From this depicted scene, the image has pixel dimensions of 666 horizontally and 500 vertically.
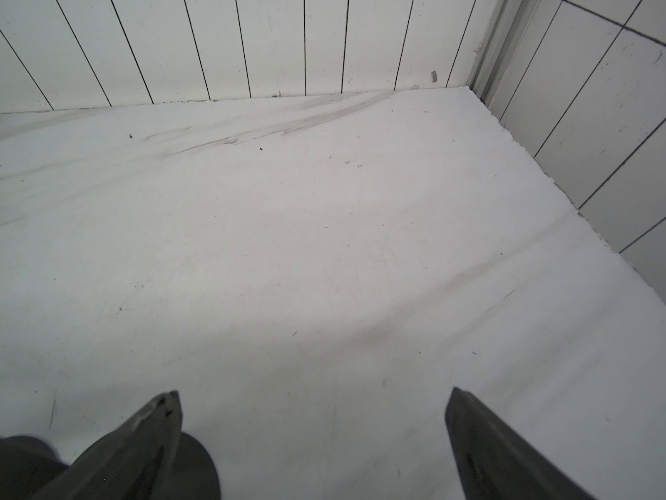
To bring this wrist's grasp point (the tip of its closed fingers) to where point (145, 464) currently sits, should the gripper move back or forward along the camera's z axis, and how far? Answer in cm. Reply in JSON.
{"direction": "back", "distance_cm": 2.0}

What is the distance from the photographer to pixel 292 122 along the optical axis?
324mm

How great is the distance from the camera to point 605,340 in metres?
0.189

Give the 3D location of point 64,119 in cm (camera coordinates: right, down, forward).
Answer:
(-32.2, -14.6, 30.8)

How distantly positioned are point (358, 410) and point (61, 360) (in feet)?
0.577

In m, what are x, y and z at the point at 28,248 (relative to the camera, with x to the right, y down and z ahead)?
(-0.237, -0.001, 0.197)

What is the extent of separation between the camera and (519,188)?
0.278m

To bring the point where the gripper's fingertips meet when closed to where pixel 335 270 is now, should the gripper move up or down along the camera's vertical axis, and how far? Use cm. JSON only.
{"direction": "up", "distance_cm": 3.7}

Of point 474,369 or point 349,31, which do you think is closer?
point 474,369

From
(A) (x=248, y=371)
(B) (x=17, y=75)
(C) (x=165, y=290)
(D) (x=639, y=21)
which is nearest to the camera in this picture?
(A) (x=248, y=371)

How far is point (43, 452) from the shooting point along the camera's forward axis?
0.417ft

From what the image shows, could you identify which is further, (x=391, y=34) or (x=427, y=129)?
(x=391, y=34)

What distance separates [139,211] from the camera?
227 millimetres

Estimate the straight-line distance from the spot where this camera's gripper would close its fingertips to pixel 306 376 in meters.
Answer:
0.069

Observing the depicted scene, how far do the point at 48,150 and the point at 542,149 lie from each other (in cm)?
53.8

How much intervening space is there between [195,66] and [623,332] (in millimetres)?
470

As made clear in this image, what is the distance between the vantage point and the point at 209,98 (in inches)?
14.50

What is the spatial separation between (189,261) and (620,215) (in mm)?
363

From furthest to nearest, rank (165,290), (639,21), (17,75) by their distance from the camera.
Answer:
(17,75) > (639,21) > (165,290)

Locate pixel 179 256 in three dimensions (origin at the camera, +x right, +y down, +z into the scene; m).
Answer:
(-0.117, 0.004, 0.203)

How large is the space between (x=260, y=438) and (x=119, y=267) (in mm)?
153

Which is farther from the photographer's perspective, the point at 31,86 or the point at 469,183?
the point at 31,86

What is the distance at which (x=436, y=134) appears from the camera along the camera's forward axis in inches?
12.84

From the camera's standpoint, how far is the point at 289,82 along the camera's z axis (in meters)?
0.372

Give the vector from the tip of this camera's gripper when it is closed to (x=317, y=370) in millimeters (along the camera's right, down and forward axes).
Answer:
(-2, 15, 68)

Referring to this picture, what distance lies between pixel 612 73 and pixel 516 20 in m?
0.137

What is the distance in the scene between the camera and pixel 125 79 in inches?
13.28
